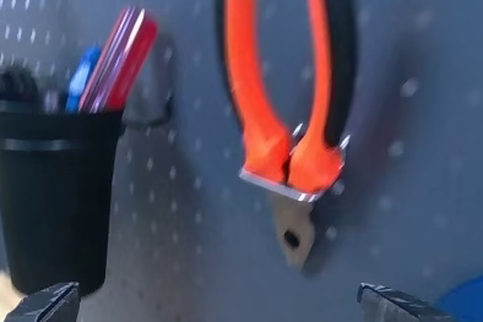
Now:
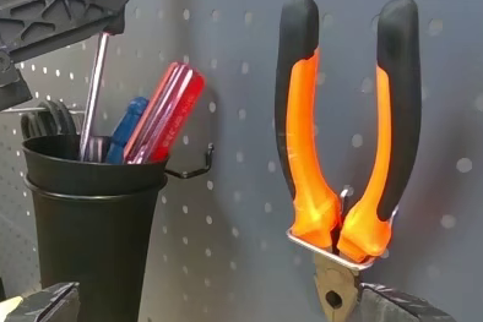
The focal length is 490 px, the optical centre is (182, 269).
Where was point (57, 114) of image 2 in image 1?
[19, 77]
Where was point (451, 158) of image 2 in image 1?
[396, 83]
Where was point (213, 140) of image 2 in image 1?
[172, 88]
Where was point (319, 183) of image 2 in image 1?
[267, 117]
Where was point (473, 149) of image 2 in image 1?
[416, 71]
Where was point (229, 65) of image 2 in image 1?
[181, 7]
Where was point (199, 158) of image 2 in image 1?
[159, 108]
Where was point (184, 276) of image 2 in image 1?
[153, 233]
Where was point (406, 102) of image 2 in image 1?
[340, 16]
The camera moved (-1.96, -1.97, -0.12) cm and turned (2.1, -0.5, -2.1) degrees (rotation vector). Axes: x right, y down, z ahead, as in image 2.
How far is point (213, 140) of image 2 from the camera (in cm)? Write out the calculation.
In image 1: (172, 88)
Lens distortion: small
Corrected for the turn = (172, 88) rotated by (-2.1, 0.5, 2.1) degrees = (183, 108)
Disparity in y = 108 - 140 = -32 px
Pixels from centre = 108 - 269 = -161 px
Depth = (focal length * move down - pixels from centre * move ahead) / disparity = (490 * (-1.97) - (-161) * (-0.12)) / (-32) = (-965.3 - 19.32) / (-32) = -984.62 / (-32) = 30.8 cm
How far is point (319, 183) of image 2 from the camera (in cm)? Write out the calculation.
In image 1: (267, 117)
Lens distortion: small
Corrected for the turn = (267, 117) rotated by (-2.1, 0.5, 2.1) degrees = (276, 139)
Disparity in y = 139 - 183 = -44 px
Pixels from centre = 139 - 269 = -130 px
Depth = (focal length * move down - pixels from centre * move ahead) / disparity = (490 * (-1.97) - (-130) * (-0.12)) / (-44) = (-965.3 - 15.6) / (-44) = -980.9 / (-44) = 22.3 cm
